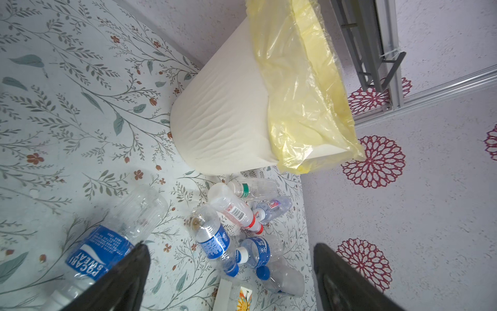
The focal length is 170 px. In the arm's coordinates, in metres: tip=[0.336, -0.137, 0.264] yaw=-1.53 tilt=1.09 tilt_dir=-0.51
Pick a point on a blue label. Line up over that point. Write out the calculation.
Blue label: pixel (104, 247)
Where the gripper would land: (121, 242)
Offset right in the picture ≈ -0.016 m
Offset up in the picture ≈ -0.004 m
Picture right, in the arm's axes = (cos(yaw), sin(yaw)) = (cos(-1.53), sin(-1.53)) = (0.041, -0.999)
Picture up, in the arm's axes = (-sin(yaw), cos(yaw)) = (0.999, 0.041)
Move = offset right × picture right + offset up × picture up = -0.016 × (0.041, -0.999) + (-0.004) × (0.999, 0.041) = (-0.005, 0.016) m
New position = tip + move = (0.336, -0.137) + (-0.005, 0.016) = (0.331, -0.121) m
Length of the move = √((-0.005)² + 0.016²) = 0.017 m
Lined up before the move (within 0.02 m)? 0.017 < 0.02, so yes
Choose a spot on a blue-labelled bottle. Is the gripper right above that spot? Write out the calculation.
Blue-labelled bottle: pixel (209, 233)
Where the gripper would land: (121, 242)
Offset right in the picture ≈ 0.150 m
Offset up in the picture ≈ 0.008 m
Picture right, in the arm's axes = (cos(yaw), sin(yaw)) = (cos(-1.53), sin(-1.53)) = (0.041, -0.999)
Picture up, in the arm's axes = (-sin(yaw), cos(yaw)) = (0.999, 0.041)
Move = offset right × picture right + offset up × picture up = 0.150 × (0.041, -0.999) + 0.008 × (0.999, 0.041) = (0.014, -0.150) m
New position = tip + move = (0.336, -0.137) + (0.014, -0.150) = (0.350, -0.287) m
Length of the move = √(0.014² + (-0.150)²) = 0.151 m
Lined up (within 0.02 m)? 0.151 ≥ 0.02, so no
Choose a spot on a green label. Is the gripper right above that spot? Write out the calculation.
Green label: pixel (246, 186)
Where the gripper would land: (121, 242)
Offset right in the picture ≈ 0.275 m
Offset up in the picture ≈ 0.114 m
Picture right, in the arm's axes = (cos(yaw), sin(yaw)) = (cos(-1.53), sin(-1.53)) = (0.041, -0.999)
Picture up, in the arm's axes = (-sin(yaw), cos(yaw)) = (0.999, 0.041)
Move = offset right × picture right + offset up × picture up = 0.275 × (0.041, -0.999) + 0.114 × (0.999, 0.041) = (0.125, -0.270) m
New position = tip + move = (0.336, -0.137) + (0.125, -0.270) = (0.461, -0.407) m
Length of the move = √(0.125² + (-0.270)²) = 0.298 m
Lined up (within 0.02 m)? 0.298 ≥ 0.02, so no
